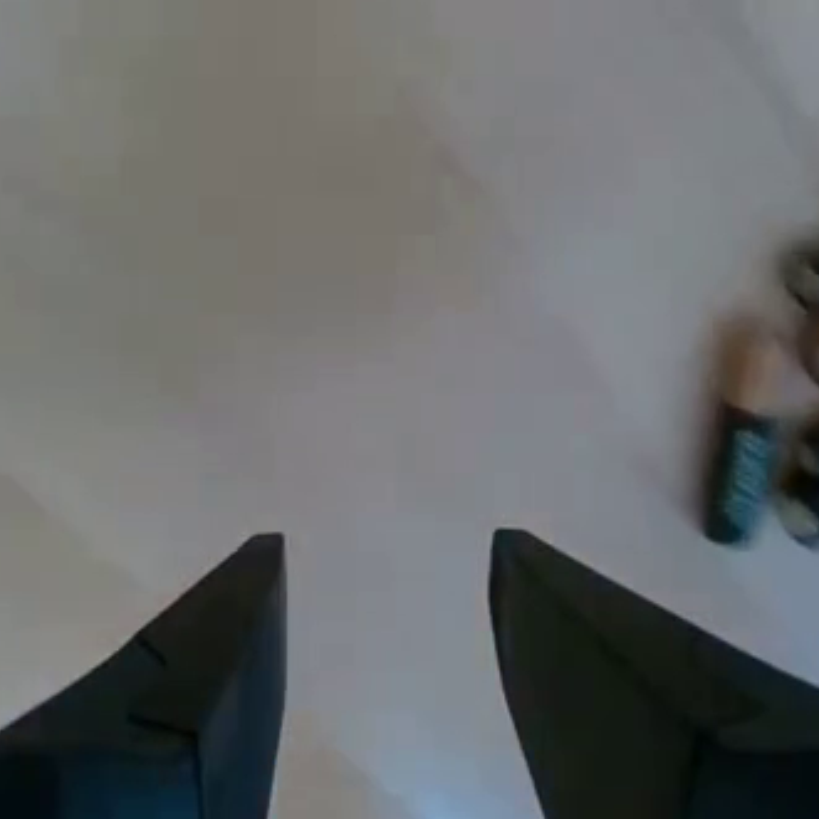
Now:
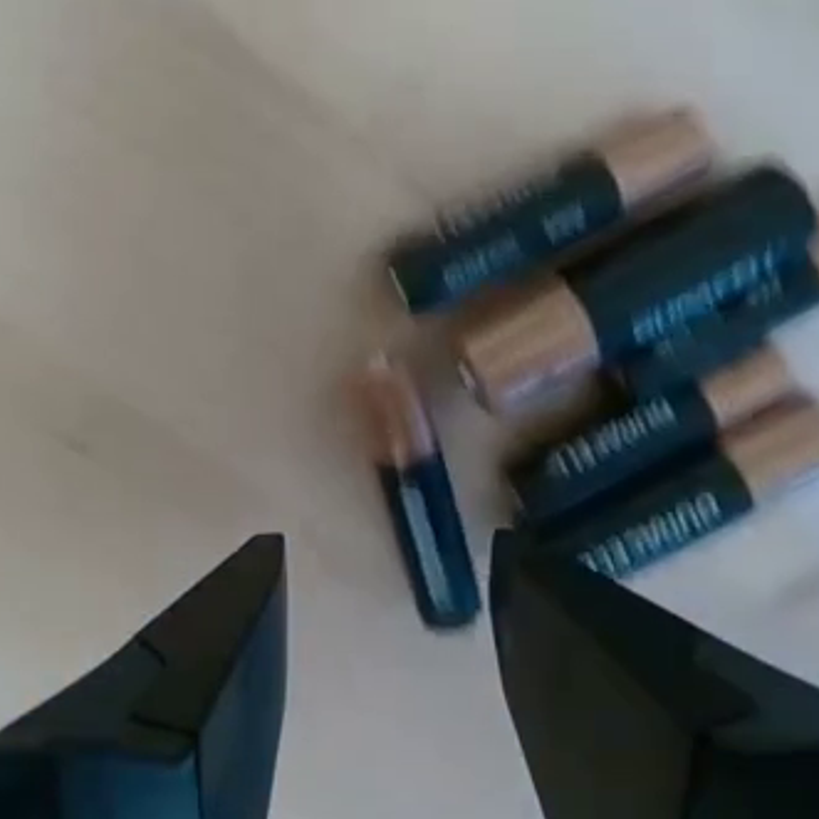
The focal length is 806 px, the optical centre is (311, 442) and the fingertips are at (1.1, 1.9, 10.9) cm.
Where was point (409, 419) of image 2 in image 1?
[769, 379]
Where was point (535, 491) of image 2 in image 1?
out of view
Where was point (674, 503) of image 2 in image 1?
out of view
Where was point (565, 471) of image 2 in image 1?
out of view
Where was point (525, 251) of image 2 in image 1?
out of view
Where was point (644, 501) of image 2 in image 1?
out of view
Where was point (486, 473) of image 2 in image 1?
[796, 433]
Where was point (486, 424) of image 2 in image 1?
[817, 396]
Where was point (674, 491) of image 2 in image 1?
out of view
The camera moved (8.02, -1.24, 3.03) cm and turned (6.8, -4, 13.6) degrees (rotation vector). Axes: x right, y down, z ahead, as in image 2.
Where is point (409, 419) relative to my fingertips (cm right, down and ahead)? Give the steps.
In image 1: (769, 379)
Lens distortion: small
With the camera's turn undone = (769, 379) rotated by (-6.8, 4, -13.6) degrees = (823, 357)
Parallax in x = 823 - 409 = 414 px
Pixels from centre = 823 - 311 = 512 px
Depth = (focal length * move right - pixels from centre * move ahead) / parallax = (806 * 8.02 - 512 * 3.03) / 414 = (6464.12 - 1551.36) / 414 = 4912.76 / 414 = 11.9 cm
Right of the camera = (x - centre x) * depth / focal length = (409 - 311) * 11.9 / 806 = 1.4 cm
Down from the camera = (y - centre y) * depth / focal length = (419 - 442) * 11.9 / 806 = -0.3 cm
From the fingertips = (right, down, depth) - fingertips = (1.4, -0.3, 11.9) - (1.1, 1.9, 10.9) = (0.3, -2.2, 1.0) cm
Between the fingers? no
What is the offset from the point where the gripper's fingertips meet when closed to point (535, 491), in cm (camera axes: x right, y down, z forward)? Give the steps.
In image 1: out of view, so can't triangulate
Depth by eye ≈ 11.9 cm
Right of the camera = (x - centre x) * depth / focal length = (535 - 311) * 11.9 / 806 = 3.3 cm
Down from the camera = (y - centre y) * depth / focal length = (491 - 442) * 11.9 / 806 = 0.7 cm
From the fingertips = (right, down, depth) - fingertips = (3.3, 0.7, 11.9) - (1.1, 1.9, 10.9) = (2.2, -1.2, 1.0) cm
Between the fingers? maybe
